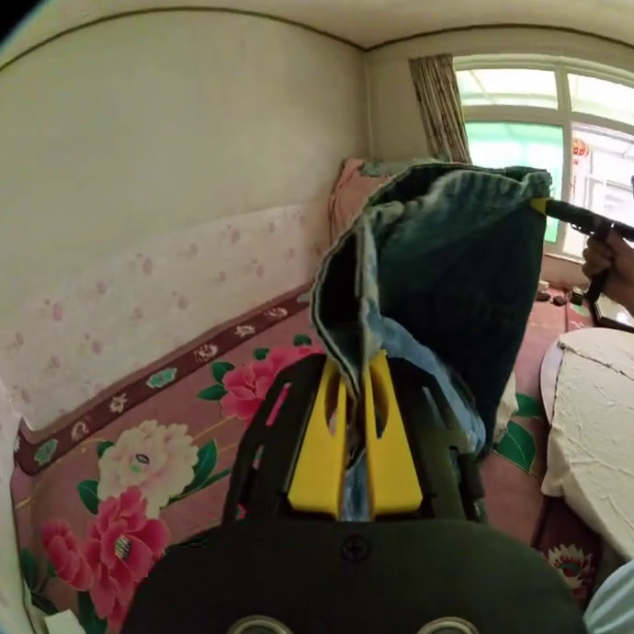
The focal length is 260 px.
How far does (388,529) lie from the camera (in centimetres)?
4.3

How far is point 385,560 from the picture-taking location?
0.036m

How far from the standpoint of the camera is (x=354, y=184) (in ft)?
5.654

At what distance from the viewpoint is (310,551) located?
4.0 centimetres

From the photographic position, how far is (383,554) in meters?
0.037

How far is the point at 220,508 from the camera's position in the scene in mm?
444

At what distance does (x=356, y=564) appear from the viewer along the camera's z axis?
0.037 meters

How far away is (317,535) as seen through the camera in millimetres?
44

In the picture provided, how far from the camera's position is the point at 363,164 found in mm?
1748
